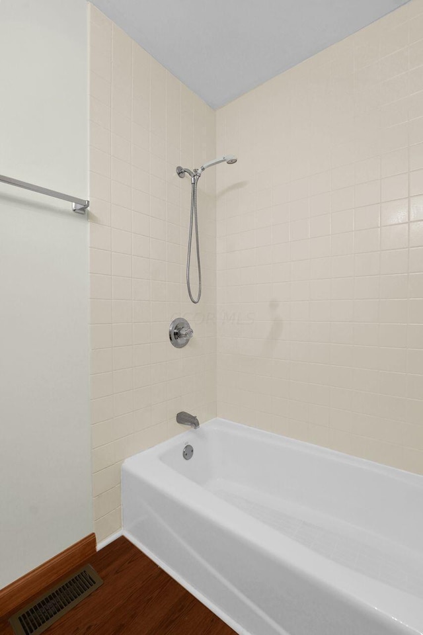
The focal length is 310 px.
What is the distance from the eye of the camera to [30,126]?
3.95ft

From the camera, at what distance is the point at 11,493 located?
3.81 ft

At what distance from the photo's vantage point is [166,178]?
1.75m

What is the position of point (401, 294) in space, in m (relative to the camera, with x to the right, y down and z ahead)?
(0.88, -0.11, 1.42)

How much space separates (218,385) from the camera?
213 centimetres

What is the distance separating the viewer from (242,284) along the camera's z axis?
198cm

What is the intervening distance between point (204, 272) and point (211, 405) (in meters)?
0.90

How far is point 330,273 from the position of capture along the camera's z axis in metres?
1.62

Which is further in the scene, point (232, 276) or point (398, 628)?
point (232, 276)

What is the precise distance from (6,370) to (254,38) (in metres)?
1.92

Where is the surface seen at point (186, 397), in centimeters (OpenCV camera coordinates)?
(-16, 50, 190)

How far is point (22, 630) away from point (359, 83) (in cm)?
268

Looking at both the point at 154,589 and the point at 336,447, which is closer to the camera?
the point at 154,589

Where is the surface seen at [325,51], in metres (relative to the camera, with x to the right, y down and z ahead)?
(0.60, -1.40, 1.62)

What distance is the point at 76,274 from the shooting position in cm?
136

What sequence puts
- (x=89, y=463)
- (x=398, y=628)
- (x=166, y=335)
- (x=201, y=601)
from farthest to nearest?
1. (x=166, y=335)
2. (x=89, y=463)
3. (x=201, y=601)
4. (x=398, y=628)

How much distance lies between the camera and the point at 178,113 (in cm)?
183

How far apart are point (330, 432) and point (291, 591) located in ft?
2.79

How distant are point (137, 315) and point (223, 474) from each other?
44.9 inches

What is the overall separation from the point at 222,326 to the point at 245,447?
2.55ft

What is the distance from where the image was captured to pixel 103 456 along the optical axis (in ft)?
4.79

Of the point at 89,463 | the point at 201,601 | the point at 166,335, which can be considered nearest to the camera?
the point at 201,601

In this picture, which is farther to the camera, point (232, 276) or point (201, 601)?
point (232, 276)
